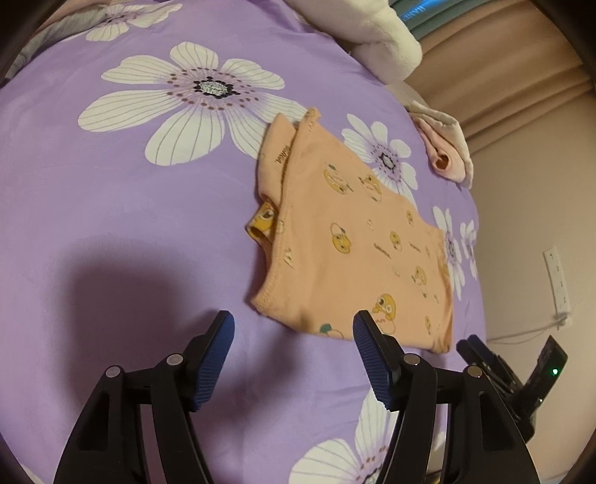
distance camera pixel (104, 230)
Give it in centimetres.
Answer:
9.8cm.
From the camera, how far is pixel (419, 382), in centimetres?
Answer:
6.1cm.
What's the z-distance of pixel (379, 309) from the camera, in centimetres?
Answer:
20.8cm.
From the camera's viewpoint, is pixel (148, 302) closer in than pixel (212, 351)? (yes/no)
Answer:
No.
